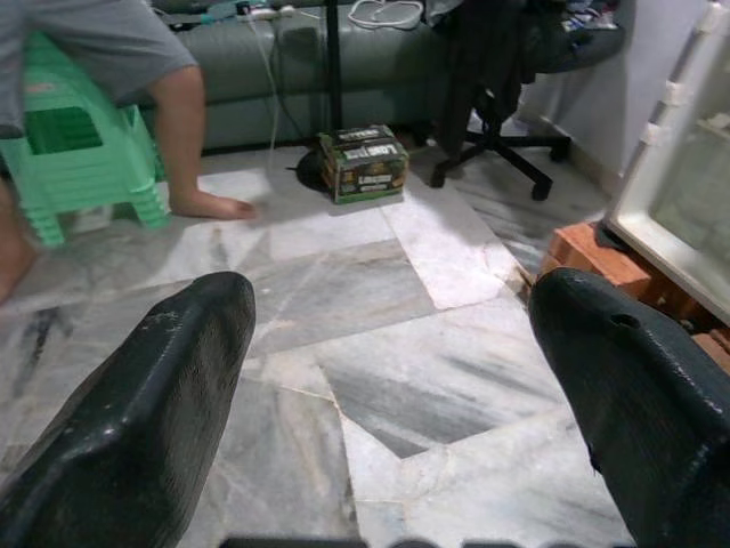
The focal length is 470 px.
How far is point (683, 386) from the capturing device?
61mm

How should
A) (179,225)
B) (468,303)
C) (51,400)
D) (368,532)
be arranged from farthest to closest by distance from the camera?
(179,225)
(468,303)
(51,400)
(368,532)

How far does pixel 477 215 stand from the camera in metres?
1.379

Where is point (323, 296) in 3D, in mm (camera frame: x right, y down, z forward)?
(-110, 57, 1120)

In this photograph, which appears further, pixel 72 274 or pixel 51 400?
pixel 72 274

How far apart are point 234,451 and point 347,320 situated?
14.48 inches

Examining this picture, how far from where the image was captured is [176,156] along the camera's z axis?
1179 millimetres

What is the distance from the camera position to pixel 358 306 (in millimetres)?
1096

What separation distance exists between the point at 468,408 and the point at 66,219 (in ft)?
3.978

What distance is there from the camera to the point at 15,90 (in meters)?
0.948

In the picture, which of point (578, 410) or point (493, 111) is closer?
point (578, 410)

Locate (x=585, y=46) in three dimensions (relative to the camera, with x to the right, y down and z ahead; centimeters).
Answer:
(56.1, -58.6, 119.4)

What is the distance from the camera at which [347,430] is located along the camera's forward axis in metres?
0.867

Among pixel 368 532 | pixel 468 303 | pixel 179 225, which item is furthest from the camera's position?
pixel 179 225

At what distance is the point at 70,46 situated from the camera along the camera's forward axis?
0.967 meters

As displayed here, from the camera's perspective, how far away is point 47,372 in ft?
3.087

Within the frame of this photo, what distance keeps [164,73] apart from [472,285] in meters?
0.859

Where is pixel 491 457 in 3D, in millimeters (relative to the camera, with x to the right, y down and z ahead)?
(220, 333, 834)

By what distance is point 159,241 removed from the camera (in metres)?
1.257

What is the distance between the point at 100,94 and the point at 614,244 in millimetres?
1203

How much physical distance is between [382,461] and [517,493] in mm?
235

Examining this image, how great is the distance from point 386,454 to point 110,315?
702mm

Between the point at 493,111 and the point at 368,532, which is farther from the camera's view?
the point at 493,111
